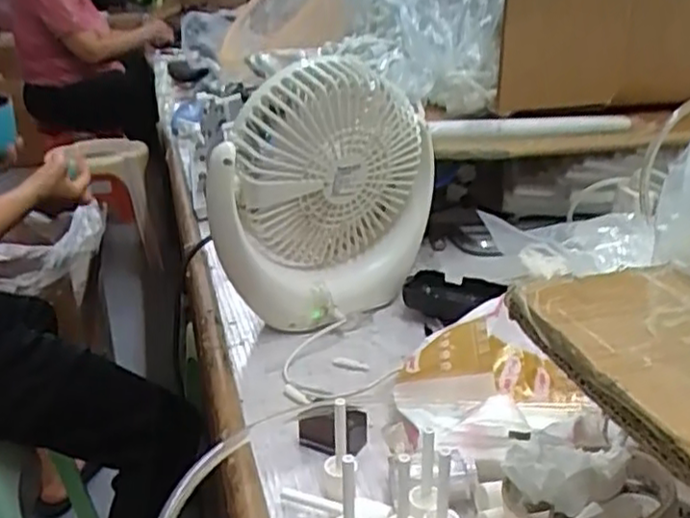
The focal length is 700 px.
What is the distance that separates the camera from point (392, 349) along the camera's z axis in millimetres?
572

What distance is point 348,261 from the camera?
2.032 feet

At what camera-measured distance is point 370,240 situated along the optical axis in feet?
2.12

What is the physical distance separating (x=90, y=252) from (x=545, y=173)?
94.7 cm

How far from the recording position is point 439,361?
0.46 meters

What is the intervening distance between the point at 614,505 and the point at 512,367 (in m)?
0.14

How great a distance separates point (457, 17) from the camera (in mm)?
833

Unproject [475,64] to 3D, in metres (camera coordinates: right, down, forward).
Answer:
(0.146, -0.216, 0.782)

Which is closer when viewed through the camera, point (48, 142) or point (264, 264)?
point (264, 264)

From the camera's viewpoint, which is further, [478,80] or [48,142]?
[48,142]

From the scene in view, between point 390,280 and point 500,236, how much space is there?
0.353ft

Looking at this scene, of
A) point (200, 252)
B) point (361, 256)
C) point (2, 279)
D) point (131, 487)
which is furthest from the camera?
point (2, 279)

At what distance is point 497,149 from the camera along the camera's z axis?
2.303 feet

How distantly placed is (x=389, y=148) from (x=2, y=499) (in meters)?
0.73

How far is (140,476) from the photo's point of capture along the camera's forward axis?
3.369ft

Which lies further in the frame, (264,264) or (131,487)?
(131,487)

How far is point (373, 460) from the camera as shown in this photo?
0.44 metres

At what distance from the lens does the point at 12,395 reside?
99.1 centimetres

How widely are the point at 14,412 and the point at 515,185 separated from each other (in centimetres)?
75.5

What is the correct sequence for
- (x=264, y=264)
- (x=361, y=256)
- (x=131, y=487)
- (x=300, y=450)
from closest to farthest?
1. (x=300, y=450)
2. (x=264, y=264)
3. (x=361, y=256)
4. (x=131, y=487)

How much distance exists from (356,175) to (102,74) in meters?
2.27

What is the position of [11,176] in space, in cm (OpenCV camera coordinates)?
(-50.6, -12.5, 107.1)

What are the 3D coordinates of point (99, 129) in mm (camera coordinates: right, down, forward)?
(-873, -460, 2512)
